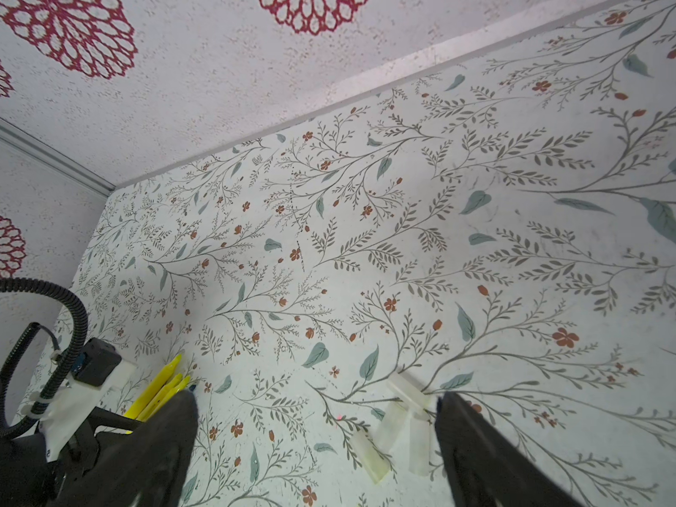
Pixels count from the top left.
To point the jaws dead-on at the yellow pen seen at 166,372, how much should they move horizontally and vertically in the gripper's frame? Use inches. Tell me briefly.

You'd move 8.4 inches left and 9.3 inches down.

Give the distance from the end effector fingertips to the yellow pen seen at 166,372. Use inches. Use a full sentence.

Distance from the claw tips to the yellow pen seen at 166,372 is estimated at 15.2 inches.

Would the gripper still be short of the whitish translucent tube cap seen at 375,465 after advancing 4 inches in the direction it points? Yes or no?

No.

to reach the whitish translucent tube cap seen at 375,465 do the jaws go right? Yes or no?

Yes.

